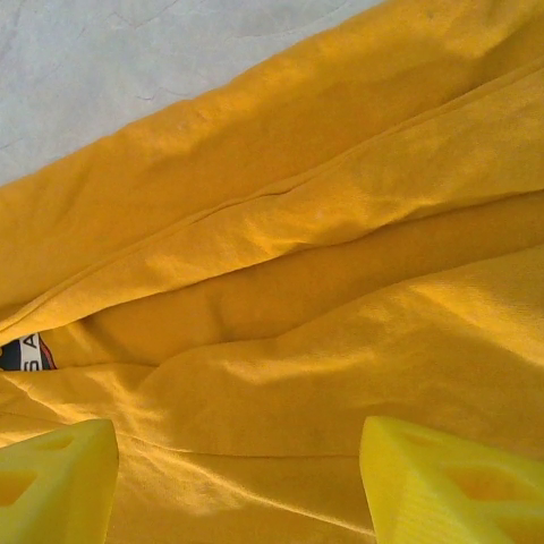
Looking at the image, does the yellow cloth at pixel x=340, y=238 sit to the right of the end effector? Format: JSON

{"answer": true}

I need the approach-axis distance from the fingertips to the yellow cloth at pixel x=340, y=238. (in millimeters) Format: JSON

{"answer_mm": 94}

